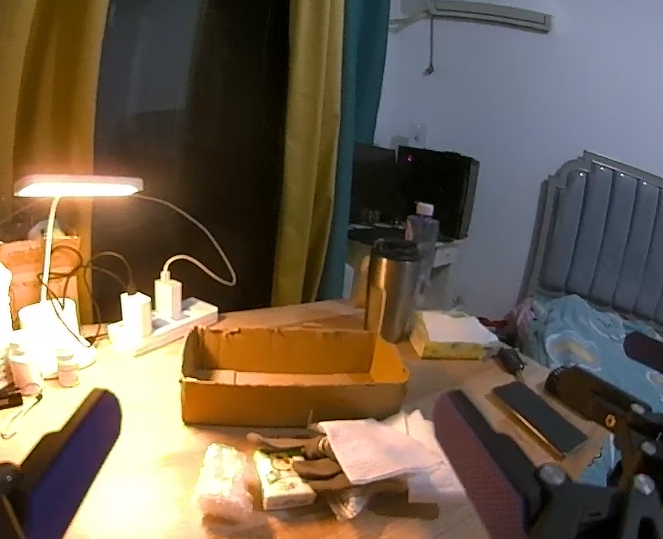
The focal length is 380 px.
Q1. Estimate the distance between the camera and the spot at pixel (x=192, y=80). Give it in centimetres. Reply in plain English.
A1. It's about 100.1 cm away.

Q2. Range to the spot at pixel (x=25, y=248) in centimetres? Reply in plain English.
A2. 38.4 cm, roughly.

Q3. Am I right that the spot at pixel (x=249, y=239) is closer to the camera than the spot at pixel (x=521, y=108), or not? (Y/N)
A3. Y

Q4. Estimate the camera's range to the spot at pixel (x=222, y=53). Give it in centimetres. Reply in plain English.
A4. Close to 107.1 cm.

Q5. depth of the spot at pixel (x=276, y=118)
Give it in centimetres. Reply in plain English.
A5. Looks like 115.4 cm.

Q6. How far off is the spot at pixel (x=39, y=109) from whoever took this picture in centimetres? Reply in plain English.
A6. Looks like 46.4 cm.

